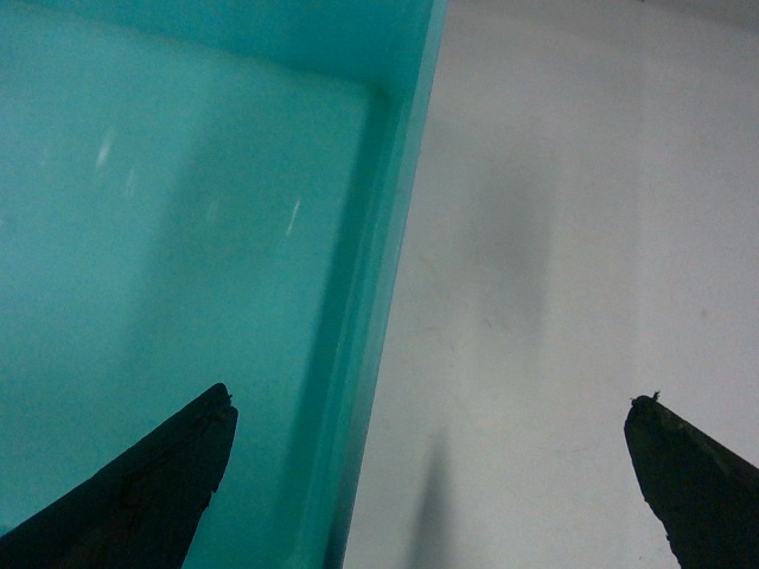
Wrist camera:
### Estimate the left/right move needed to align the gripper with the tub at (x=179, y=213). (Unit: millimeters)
For the tub at (x=179, y=213): 104 millimeters left.

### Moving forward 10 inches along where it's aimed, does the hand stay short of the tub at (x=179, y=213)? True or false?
false

